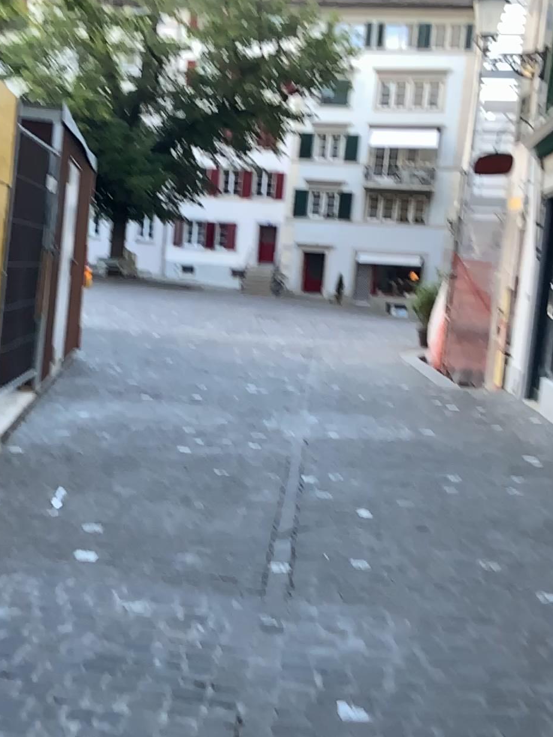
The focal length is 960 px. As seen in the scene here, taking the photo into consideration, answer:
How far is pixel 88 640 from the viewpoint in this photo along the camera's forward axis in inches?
128

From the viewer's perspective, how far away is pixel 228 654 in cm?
316

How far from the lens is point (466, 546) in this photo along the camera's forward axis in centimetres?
444

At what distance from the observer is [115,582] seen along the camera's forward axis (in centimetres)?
402

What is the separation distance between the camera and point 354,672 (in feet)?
10.0

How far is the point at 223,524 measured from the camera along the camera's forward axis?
493 cm

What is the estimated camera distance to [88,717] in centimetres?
268

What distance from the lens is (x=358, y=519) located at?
486cm
